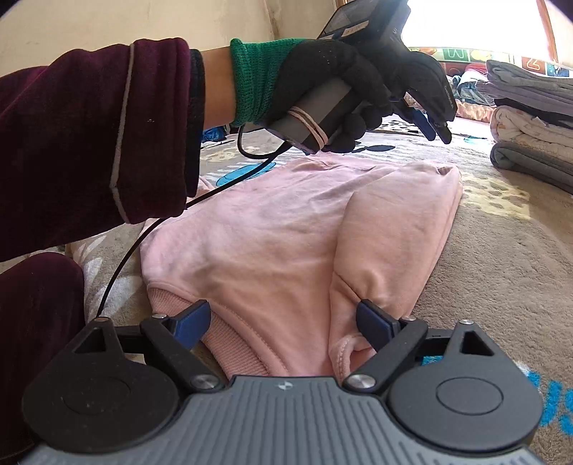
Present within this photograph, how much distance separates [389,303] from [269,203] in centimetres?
20.3

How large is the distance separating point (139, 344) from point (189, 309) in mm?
34

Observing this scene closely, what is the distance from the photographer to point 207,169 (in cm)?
54.6

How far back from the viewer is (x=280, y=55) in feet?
0.51

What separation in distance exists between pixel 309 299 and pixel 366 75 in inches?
6.54

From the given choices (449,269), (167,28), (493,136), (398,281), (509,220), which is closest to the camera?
(398,281)

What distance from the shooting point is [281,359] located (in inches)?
5.19

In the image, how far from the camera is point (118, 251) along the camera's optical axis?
0.29 m

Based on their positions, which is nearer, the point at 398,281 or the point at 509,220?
the point at 398,281

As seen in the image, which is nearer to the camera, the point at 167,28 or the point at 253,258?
the point at 253,258

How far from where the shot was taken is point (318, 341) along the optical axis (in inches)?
5.52

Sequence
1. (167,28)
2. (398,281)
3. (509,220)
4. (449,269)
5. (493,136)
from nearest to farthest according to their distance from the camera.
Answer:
1. (398,281)
2. (449,269)
3. (509,220)
4. (493,136)
5. (167,28)

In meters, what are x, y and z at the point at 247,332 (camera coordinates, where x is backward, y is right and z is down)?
(-0.147, -0.020, 0.053)

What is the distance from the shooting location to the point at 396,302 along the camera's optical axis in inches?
5.37

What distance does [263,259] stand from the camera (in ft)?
0.70

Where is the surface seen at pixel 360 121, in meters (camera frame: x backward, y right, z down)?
(-0.189, 0.061, -0.094)

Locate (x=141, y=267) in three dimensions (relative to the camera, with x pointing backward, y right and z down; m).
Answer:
(-0.246, -0.145, 0.026)

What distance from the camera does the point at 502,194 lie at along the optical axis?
259 millimetres

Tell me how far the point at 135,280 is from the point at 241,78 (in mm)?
201

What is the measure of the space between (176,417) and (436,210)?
0.23 metres

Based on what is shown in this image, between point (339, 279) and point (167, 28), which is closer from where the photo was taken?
point (339, 279)

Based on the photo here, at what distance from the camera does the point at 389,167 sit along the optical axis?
12.57 inches

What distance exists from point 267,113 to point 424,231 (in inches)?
5.61
